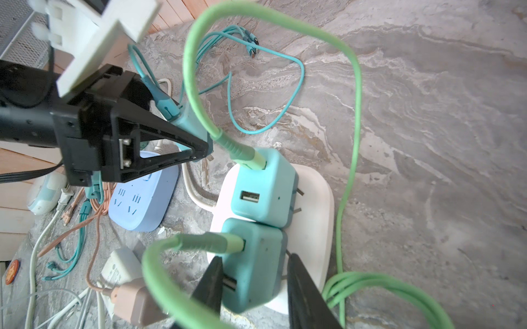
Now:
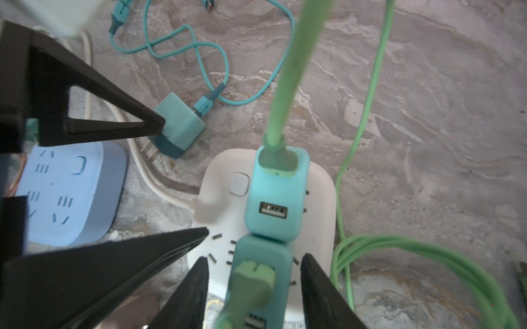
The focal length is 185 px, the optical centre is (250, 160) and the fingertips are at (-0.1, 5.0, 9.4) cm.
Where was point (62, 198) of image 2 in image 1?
[135, 196]
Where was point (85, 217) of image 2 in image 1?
[145, 211]
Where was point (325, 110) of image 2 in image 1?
[339, 141]
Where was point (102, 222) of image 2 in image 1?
[155, 218]
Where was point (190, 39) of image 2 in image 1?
[234, 81]
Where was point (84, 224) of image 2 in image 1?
[143, 217]
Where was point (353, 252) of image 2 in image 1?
[346, 286]
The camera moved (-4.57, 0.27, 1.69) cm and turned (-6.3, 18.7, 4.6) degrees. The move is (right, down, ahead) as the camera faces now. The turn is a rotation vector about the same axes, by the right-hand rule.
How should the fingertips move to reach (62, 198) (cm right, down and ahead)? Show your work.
In image 1: (135, 196)
Lens distortion: small
With the camera's turn undone = (135, 196) rotated by (6.3, -18.7, -4.6) degrees = (34, 198)
Parallax in x = 34 − 62 = -28 px
Pixels from centre = 34 − 250 = -216 px
Depth = (focal length × move right − pixels from centre × move ahead) ÷ parallax = (185 × (-4.57) − (-216) × 1.69) ÷ (-28) = (-845.45 − (-365.04)) ÷ (-28) = -480.41 ÷ (-28) = 17.2 cm
Right of the camera ≈ -17.5 cm
Down from the camera ≈ 3.3 cm
Offset = (right, down, depth) − fingertips = (-17.5, 3.3, 17.2) − (-0.1, 5.0, 9.4) = (-17.4, -1.7, 7.8) cm
Between the fingers? no
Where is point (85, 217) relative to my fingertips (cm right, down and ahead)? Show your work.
In image 1: (145, 211)
Lens distortion: small
With the camera's turn undone = (145, 211) rotated by (6.3, -18.7, -4.6) degrees = (54, 214)
Parallax in x = 54 − 85 = -31 px
Pixels from centre = 54 − 250 = -196 px
Depth = (focal length × move right − pixels from centre × move ahead) ÷ parallax = (185 × (-4.57) − (-196) × 1.69) ÷ (-31) = (-845.45 − (-331.24)) ÷ (-31) = -514.21 ÷ (-31) = 16.6 cm
Right of the camera ≈ -14.8 cm
Down from the camera ≈ 4.8 cm
Offset = (right, down, depth) − fingertips = (-14.8, 4.8, 16.6) − (-0.1, 5.0, 9.4) = (-14.7, -0.2, 7.2) cm
Between the fingers? no
